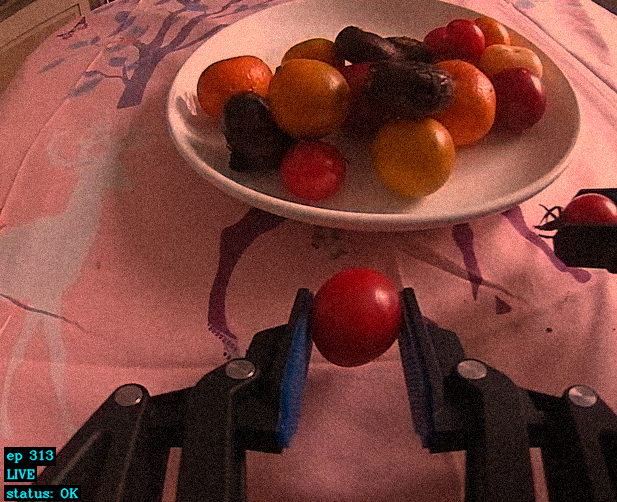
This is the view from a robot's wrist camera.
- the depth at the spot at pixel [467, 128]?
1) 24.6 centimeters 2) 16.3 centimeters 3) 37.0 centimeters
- 2)
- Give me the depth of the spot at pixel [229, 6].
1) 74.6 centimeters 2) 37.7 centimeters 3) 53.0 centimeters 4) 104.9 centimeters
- 2)
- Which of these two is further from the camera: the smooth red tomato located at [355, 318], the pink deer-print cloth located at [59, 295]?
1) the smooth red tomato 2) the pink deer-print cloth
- 2)
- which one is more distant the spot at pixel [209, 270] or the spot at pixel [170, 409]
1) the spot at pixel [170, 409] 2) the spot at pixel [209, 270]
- 2)
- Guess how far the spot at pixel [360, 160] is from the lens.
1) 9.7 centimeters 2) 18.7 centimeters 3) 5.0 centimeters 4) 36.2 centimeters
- 2)
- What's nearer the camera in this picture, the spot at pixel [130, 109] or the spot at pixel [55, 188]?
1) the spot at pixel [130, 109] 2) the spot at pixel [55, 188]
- 2)
